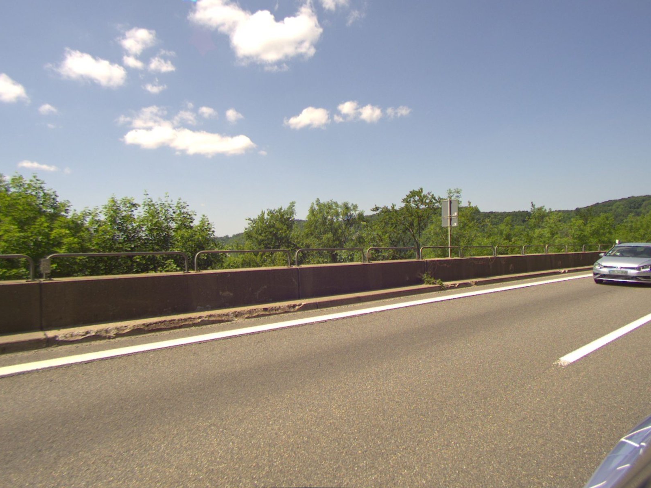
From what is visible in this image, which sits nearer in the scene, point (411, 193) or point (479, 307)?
point (479, 307)

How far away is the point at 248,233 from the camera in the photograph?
2232cm

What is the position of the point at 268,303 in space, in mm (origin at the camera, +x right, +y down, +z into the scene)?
(-1178, 1182, 8243)

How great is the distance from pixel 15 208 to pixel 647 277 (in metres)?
19.3

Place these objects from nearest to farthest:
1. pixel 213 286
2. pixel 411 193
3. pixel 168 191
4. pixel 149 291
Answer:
1. pixel 149 291
2. pixel 213 286
3. pixel 168 191
4. pixel 411 193

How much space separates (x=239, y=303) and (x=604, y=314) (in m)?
7.38

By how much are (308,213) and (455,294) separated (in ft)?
63.2

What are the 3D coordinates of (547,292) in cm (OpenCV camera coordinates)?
(639, 133, 1192)

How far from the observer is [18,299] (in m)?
5.78

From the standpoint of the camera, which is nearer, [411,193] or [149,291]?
[149,291]

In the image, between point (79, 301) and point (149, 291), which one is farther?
point (149, 291)

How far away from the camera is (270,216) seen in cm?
2289

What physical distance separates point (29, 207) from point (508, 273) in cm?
1610

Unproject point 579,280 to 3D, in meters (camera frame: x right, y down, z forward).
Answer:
(9.20, 1.27, 15.08)

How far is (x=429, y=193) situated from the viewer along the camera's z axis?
3093 centimetres

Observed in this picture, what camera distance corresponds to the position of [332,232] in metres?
28.1

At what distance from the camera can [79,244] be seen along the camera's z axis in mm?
12026

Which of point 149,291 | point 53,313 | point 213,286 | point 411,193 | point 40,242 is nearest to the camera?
point 53,313

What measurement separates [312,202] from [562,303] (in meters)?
22.0

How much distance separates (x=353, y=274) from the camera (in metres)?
10.5

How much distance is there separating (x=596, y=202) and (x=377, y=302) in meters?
67.2

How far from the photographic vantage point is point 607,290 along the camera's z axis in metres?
12.2

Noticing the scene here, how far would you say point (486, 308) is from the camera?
9.07m
